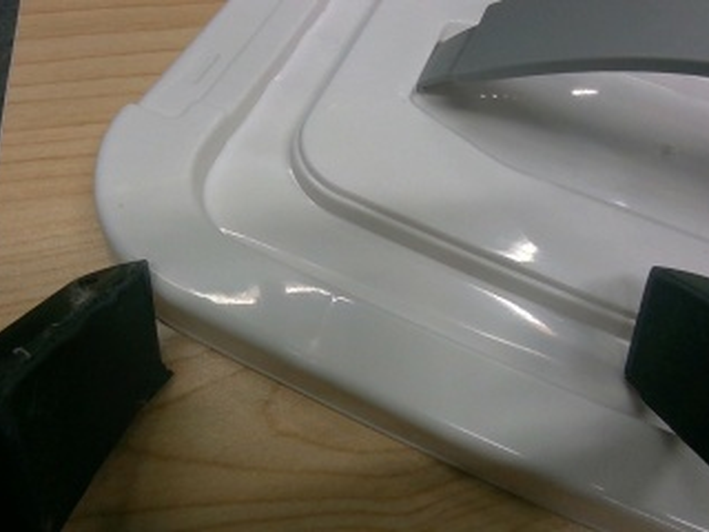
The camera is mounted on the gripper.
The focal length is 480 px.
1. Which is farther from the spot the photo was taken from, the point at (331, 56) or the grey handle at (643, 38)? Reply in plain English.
Of the point at (331, 56) and the grey handle at (643, 38), the one sitting further away is the point at (331, 56).
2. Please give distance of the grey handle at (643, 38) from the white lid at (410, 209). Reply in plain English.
The distance from the grey handle at (643, 38) to the white lid at (410, 209) is 2.2 in.
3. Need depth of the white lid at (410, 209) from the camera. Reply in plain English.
In camera coordinates, the white lid at (410, 209) has a depth of 4.4 in.
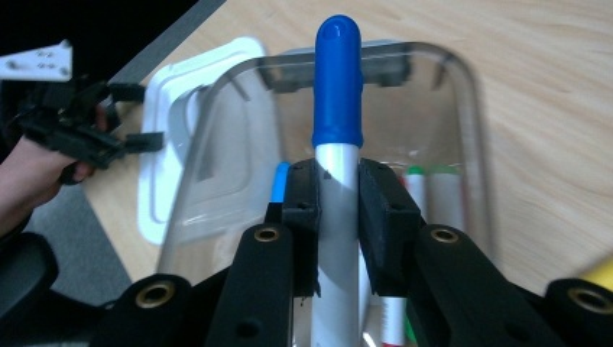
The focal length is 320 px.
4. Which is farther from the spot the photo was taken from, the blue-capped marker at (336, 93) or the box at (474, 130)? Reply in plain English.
Of the blue-capped marker at (336, 93) and the box at (474, 130), the one sitting further away is the box.
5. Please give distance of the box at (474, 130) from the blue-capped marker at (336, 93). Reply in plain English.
The distance from the box at (474, 130) to the blue-capped marker at (336, 93) is 3.4 in.
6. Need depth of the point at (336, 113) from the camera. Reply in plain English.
In camera coordinates, the point at (336, 113) has a depth of 4.0 in.
